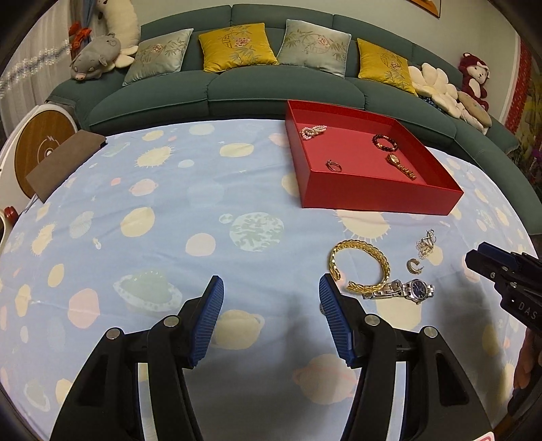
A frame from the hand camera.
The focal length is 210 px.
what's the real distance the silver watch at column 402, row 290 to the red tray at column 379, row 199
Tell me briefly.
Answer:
Just about 4.1 inches.
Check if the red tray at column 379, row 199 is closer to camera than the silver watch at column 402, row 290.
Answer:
no
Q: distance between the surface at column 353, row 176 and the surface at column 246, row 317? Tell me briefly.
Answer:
Just about 6.2 inches.
